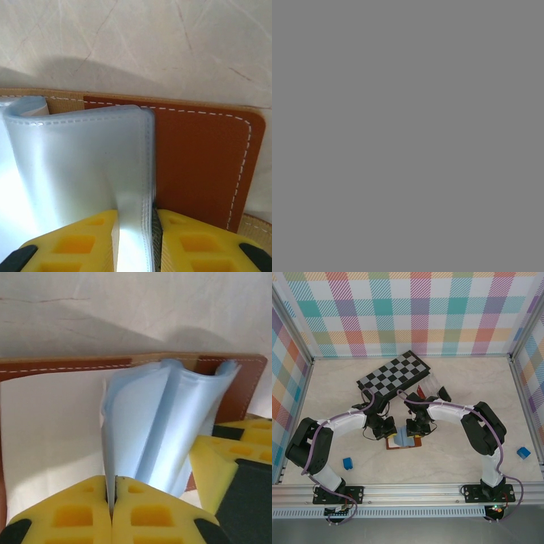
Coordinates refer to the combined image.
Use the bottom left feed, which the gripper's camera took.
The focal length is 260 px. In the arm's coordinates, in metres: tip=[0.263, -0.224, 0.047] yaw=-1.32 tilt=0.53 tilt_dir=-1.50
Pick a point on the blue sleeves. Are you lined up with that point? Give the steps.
Blue sleeves: at (159, 426)
Going straight down, the gripper lands at: (81, 447)
Gap right in the image ≈ 0.035 m
Gap up in the image ≈ 0.004 m
Image right, in the arm's axes = (cos(yaw), sin(yaw)) = (cos(-1.32), sin(-1.32)) = (0.248, -0.969)
Image up, in the arm's axes = (-sin(yaw), cos(yaw)) = (0.969, 0.248)
Move = gap right × image right + gap up × image up = 0.035 × (0.248, -0.969) + 0.004 × (0.969, 0.248) = (0.013, -0.033) m
Target = tip + move = (0.263, -0.224) + (0.013, -0.033) = (0.276, -0.257) m
Length of the move = √(0.013² + (-0.033)²) = 0.035 m
Lined up (within 0.02 m)? 0.035 ≥ 0.02, so no
